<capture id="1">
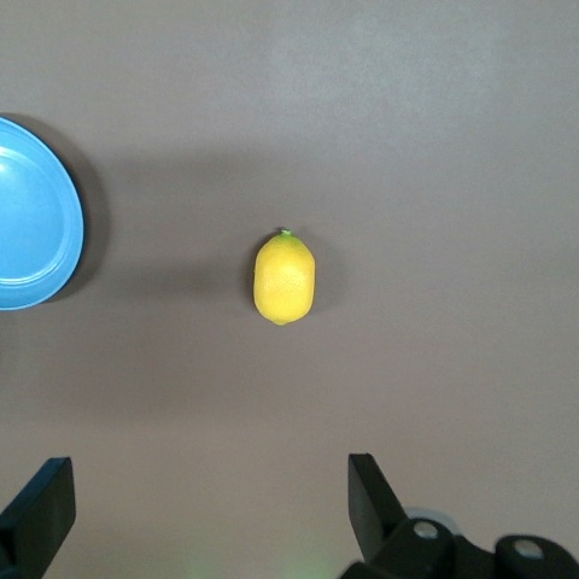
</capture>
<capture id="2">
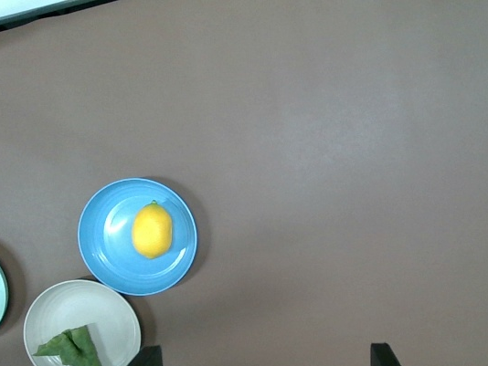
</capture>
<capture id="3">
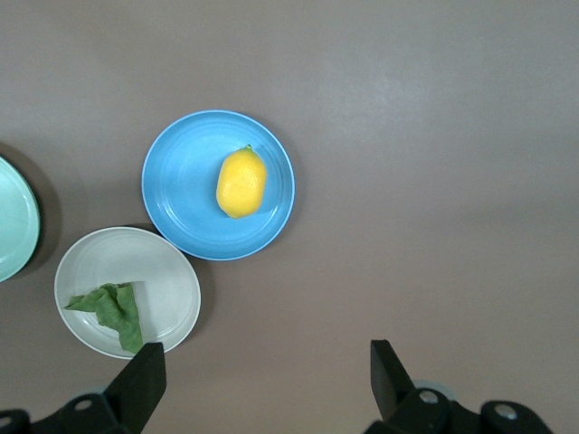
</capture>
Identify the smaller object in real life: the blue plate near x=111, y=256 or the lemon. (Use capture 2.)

The lemon.

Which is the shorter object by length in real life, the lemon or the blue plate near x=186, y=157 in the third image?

The lemon.

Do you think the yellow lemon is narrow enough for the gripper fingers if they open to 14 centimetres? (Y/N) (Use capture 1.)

Y.

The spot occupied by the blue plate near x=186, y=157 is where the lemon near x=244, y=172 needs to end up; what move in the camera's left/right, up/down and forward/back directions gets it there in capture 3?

Left: 8.5 centimetres, up: 2.6 centimetres and forward: 4.7 centimetres.

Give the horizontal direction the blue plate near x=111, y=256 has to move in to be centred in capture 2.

Right.

